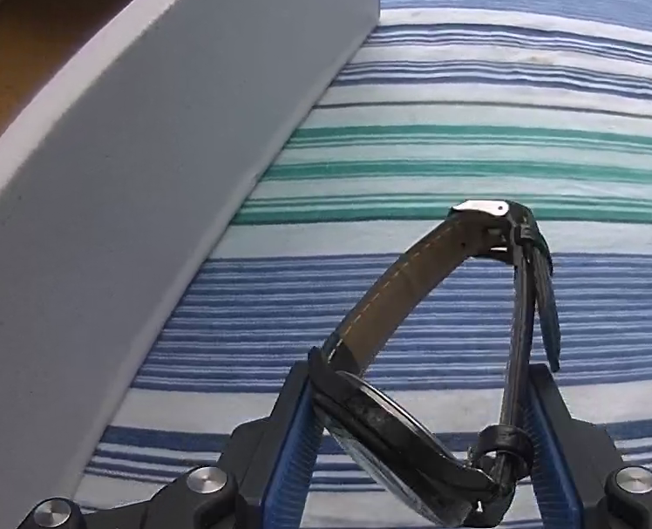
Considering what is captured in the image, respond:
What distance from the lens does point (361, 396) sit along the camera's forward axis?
0.10 m

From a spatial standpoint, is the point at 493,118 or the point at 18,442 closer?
the point at 18,442

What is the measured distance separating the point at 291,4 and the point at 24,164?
11.7cm

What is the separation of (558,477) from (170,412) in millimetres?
138

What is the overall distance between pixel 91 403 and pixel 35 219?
2.92 inches

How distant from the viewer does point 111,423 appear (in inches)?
7.03

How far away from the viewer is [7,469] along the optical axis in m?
0.13

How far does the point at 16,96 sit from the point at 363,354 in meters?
0.27

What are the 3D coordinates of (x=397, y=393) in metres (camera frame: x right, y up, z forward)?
(0.023, -0.043, 0.174)

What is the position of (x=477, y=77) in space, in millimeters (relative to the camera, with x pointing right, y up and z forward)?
(70, 89, 237)

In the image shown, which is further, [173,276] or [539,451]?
[173,276]

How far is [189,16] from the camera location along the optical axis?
5.43 inches

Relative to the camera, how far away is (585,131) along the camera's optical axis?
0.713 ft

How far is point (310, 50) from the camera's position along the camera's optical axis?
212 mm

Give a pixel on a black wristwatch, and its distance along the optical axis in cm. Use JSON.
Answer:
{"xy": [423, 448], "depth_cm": 8.8}

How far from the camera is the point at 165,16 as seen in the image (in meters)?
0.13

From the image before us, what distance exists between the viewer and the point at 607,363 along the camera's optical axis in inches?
6.64

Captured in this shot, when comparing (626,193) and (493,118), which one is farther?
(493,118)

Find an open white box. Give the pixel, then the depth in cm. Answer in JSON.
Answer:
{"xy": [144, 152], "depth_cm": 14.8}
